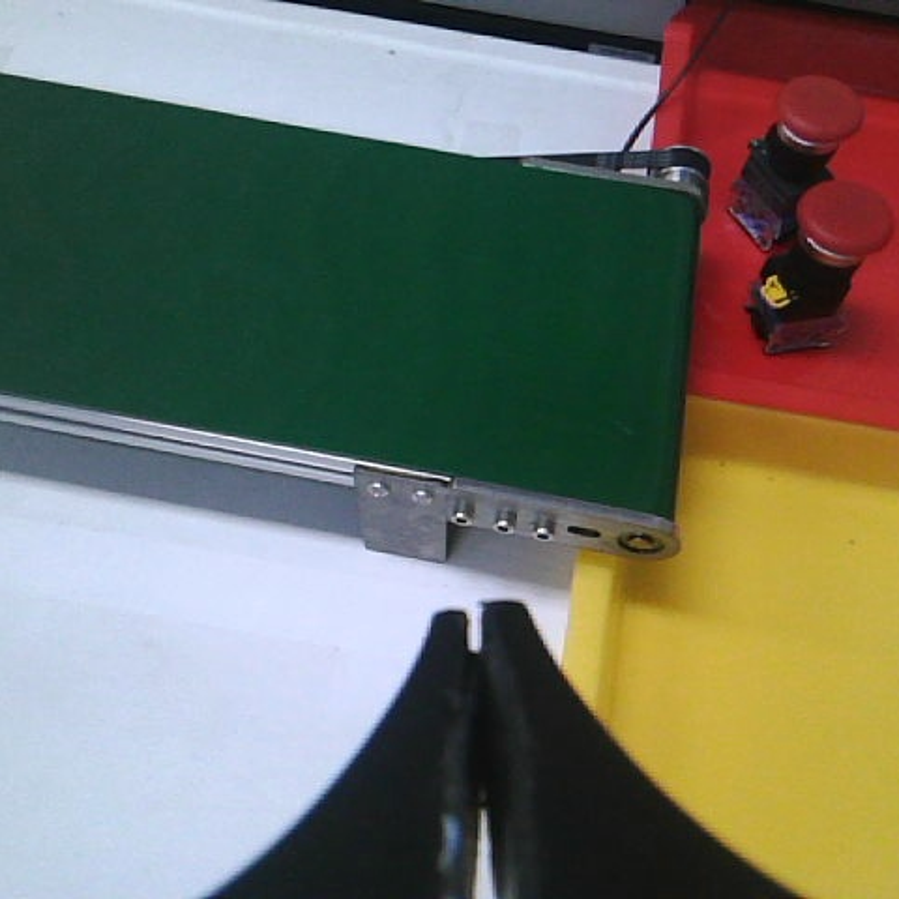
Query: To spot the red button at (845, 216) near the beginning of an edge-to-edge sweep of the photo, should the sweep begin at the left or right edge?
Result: Right.
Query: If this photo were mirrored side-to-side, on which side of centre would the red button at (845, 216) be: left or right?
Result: Left.
